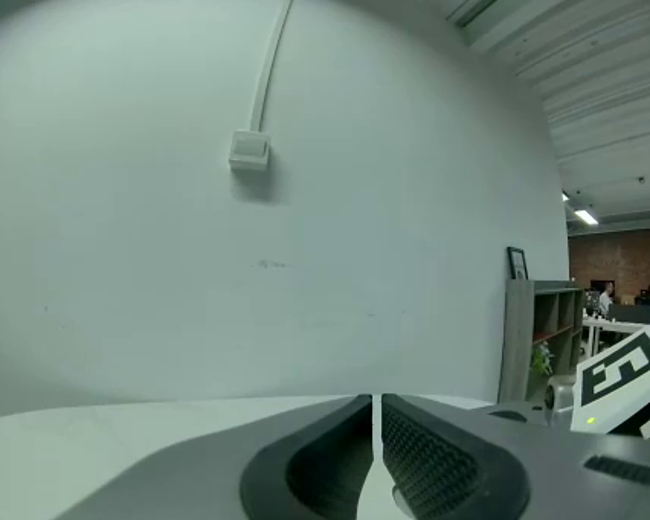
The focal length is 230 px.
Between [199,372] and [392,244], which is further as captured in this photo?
[392,244]

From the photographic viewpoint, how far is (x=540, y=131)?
3.732 feet

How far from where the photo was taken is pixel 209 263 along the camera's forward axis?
517 millimetres

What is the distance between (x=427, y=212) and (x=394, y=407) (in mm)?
728

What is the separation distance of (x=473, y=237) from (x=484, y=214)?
5.38 inches

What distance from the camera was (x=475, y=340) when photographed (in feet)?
2.417

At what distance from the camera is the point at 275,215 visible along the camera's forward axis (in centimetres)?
56.8

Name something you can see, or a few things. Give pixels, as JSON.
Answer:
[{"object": "table", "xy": [40, 424]}]

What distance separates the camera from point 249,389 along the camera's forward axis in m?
0.509

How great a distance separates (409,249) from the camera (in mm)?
671

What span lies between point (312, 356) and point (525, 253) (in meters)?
1.132

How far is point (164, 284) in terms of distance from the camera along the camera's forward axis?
48.3cm

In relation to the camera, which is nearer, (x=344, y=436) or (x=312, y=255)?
(x=344, y=436)

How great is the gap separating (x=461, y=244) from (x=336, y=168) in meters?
0.514

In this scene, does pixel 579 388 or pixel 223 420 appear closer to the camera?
pixel 579 388

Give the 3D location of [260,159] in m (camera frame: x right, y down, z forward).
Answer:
(-0.153, -0.231, 0.526)

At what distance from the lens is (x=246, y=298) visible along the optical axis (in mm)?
532

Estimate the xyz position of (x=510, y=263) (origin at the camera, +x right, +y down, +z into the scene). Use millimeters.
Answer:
(819, -7, 822)
